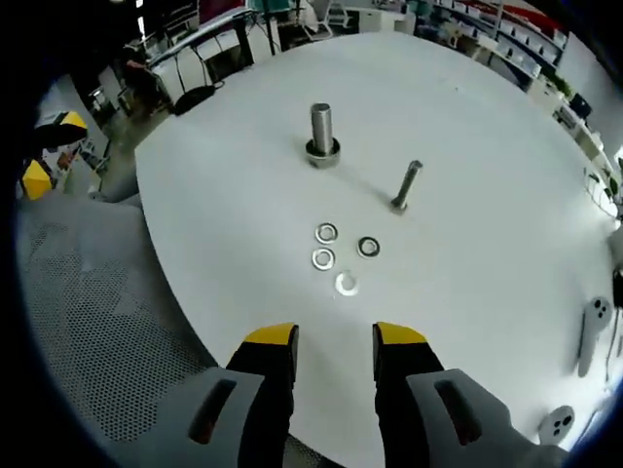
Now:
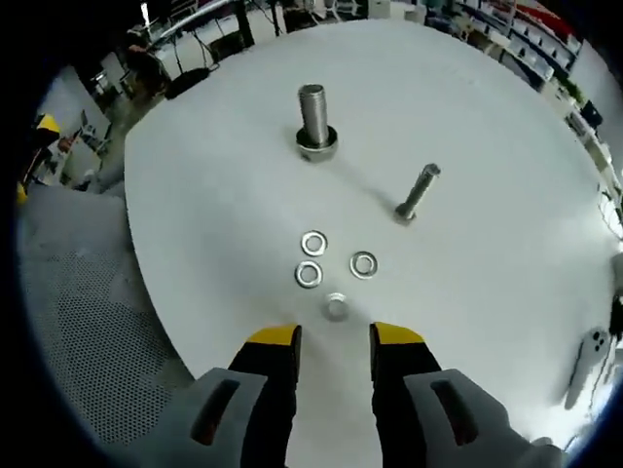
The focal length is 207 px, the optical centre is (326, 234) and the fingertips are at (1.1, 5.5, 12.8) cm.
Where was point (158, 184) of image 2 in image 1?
[176, 194]
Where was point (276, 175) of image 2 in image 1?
[290, 180]
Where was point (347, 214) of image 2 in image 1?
[351, 209]
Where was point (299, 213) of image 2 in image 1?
[310, 213]
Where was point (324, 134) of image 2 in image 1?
[329, 144]
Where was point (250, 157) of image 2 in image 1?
[265, 166]
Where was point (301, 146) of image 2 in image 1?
[309, 155]
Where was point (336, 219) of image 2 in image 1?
[343, 214]
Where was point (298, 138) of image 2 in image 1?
[307, 149]
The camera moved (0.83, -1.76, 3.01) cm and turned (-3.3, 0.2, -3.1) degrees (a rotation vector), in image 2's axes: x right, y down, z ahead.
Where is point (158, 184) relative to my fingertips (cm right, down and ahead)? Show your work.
In image 1: (176, 194)
Lens distortion: too large to triangulate
Depth by eye ≈ 18.0 cm
Right of the camera ≈ -20.2 cm
Down from the camera ≈ -5.9 cm
From the fingertips = (right, down, depth) - fingertips = (-20.2, -5.9, 18.0) - (1.1, 5.5, 12.8) = (-21.3, -11.4, 5.2) cm
Between the fingers? no
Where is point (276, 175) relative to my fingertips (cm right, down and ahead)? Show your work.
In image 1: (290, 180)
Lens distortion: small
Corrected for the turn = (290, 180) rotated by (3.3, -0.2, 3.1) degrees = (292, 165)
Parallax in x = 292 - 276 = 16 px
Pixels from centre = 292 - 326 = -34 px
Depth = (focal length · move right - pixels from centre · move ahead) / parallax = (207 · 0.83 - (-34) · 3.01) / 16 = (171.81 - (-102.34)) / 16 = 274.15 / 16 = 17.1 cm
Right of the camera ≈ -4.4 cm
Down from the camera ≈ -5.1 cm
From the fingertips = (right, down, depth) - fingertips = (-4.4, -5.1, 17.1) - (1.1, 5.5, 12.8) = (-5.5, -10.6, 4.3) cm
Between the fingers? no
